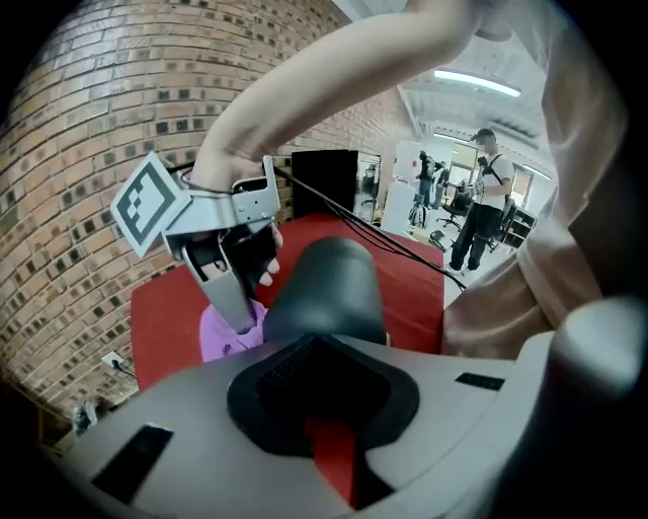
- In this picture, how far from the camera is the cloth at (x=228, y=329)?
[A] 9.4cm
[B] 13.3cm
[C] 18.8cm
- B
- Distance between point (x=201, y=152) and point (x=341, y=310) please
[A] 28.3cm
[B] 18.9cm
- B
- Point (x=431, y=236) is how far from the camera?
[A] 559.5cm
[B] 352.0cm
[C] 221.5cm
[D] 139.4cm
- C
